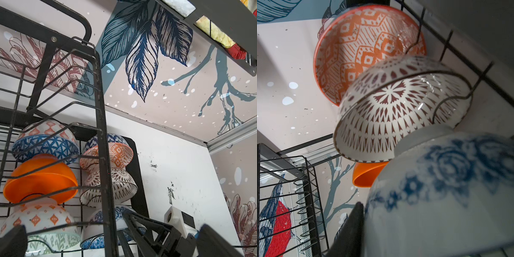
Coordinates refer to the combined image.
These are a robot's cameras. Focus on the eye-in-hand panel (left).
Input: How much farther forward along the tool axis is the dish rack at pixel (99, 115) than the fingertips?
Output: Roughly 10.6 cm
